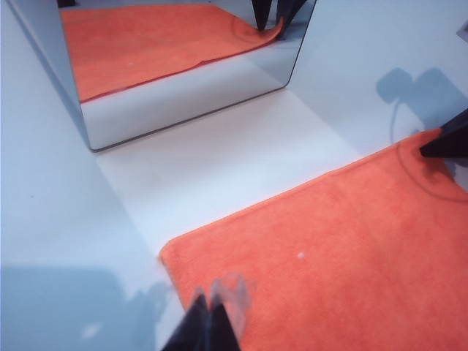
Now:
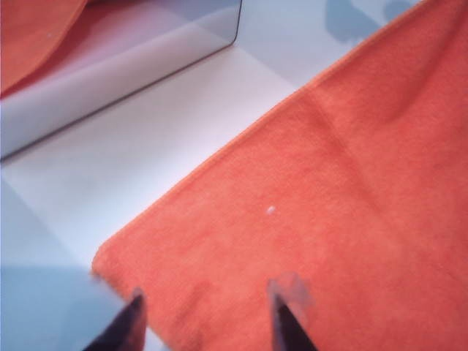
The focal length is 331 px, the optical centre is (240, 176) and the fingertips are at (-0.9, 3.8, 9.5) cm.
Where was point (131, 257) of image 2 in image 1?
[188, 256]
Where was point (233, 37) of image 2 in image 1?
[286, 81]
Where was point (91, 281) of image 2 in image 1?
[155, 265]
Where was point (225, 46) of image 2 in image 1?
[278, 88]
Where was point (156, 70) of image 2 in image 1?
[220, 100]
